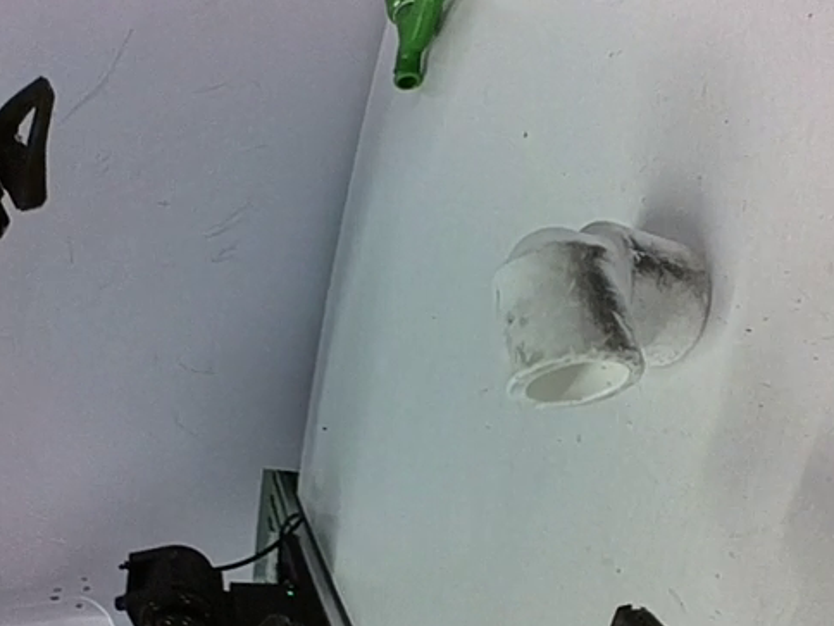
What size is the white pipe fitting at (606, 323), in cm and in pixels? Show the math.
Real span ≈ 4.4 cm
Endpoints: (594, 222), (615, 392)
Span in pixels = √((615 − 594)² + (392 − 222)²) = 171 px
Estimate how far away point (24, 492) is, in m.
0.51
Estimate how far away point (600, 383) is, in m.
0.14
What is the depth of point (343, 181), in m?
0.58
